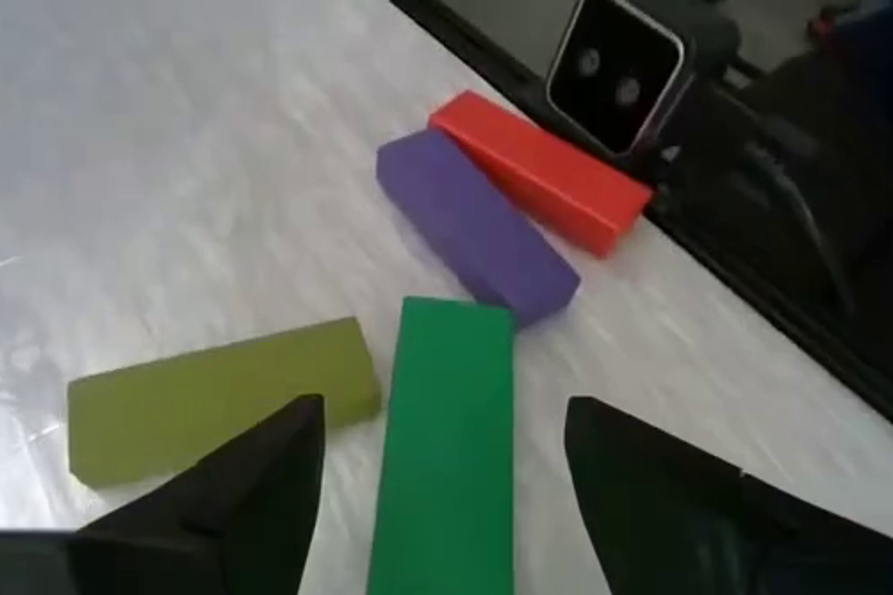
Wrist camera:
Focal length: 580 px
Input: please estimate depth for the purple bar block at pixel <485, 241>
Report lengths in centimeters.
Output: 16.9 centimetres
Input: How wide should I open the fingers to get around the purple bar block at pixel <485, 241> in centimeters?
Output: 2.8 centimetres
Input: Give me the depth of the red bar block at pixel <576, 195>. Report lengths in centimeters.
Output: 17.9 centimetres
